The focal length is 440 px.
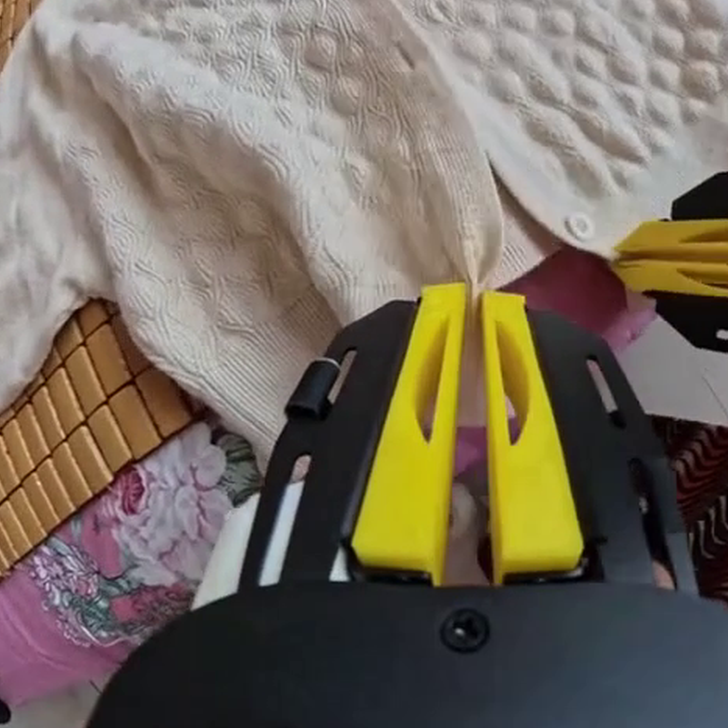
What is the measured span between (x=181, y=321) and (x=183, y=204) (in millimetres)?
81

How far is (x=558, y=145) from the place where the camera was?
245 millimetres

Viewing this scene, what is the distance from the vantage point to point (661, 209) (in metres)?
0.240

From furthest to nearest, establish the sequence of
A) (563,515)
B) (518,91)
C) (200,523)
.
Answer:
(200,523)
(518,91)
(563,515)

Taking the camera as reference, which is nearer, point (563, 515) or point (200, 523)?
point (563, 515)

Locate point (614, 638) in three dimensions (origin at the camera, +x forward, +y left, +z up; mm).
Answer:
(46, -29, -38)

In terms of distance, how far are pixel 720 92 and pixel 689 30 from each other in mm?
63

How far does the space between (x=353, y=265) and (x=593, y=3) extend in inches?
11.22

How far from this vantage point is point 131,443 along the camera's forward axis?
31.8 cm

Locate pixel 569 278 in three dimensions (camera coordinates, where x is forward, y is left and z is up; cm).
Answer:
(26.6, -13.6, 5.5)

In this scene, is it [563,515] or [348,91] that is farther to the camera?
[348,91]

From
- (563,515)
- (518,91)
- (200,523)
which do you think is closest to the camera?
(563,515)

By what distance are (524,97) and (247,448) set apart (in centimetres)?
30.9

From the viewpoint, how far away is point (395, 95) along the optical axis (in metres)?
0.253

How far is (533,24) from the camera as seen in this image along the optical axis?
0.802 ft

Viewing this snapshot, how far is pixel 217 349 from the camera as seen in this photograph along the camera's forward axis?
28.5 centimetres

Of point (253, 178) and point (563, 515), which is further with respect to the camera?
point (253, 178)

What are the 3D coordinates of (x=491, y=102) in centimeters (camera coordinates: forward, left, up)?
(24.9, -7.9, 17.4)

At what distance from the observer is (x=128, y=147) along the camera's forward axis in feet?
0.972

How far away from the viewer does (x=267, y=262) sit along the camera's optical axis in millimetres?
282

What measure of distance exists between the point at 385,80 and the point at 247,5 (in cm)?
15.6

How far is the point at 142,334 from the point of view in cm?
28.4

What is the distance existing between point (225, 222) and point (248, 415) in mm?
126
